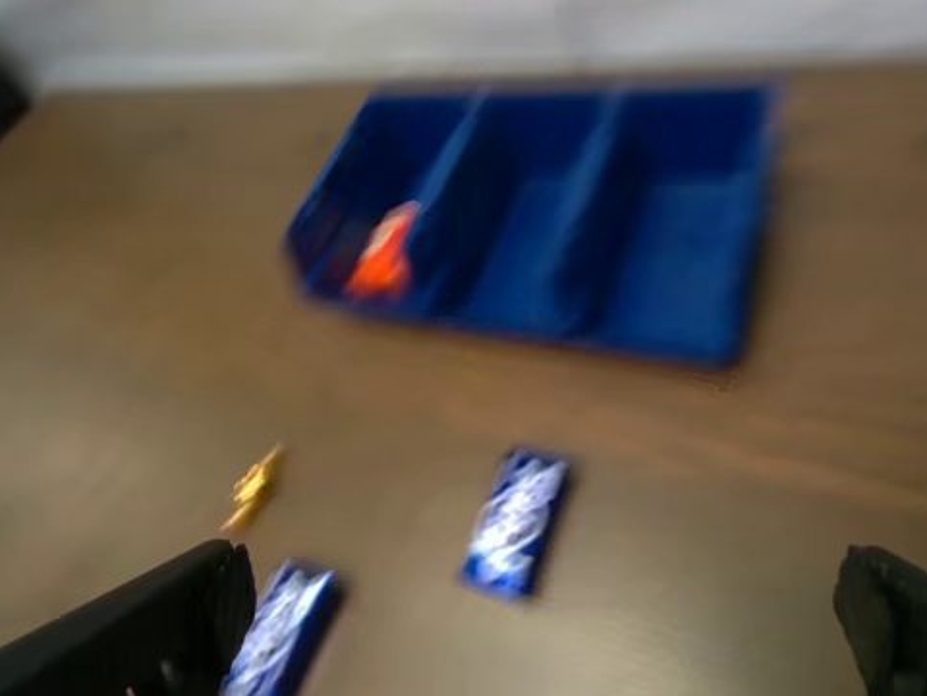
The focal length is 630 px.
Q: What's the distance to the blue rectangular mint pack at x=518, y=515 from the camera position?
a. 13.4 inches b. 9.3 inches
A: a
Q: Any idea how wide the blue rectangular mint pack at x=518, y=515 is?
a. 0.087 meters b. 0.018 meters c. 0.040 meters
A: c
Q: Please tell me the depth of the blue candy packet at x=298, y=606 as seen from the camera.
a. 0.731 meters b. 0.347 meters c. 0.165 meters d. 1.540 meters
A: b
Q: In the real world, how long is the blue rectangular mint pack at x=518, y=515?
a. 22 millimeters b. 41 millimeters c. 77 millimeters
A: c
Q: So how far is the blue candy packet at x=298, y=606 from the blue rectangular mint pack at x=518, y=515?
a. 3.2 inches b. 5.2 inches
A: b
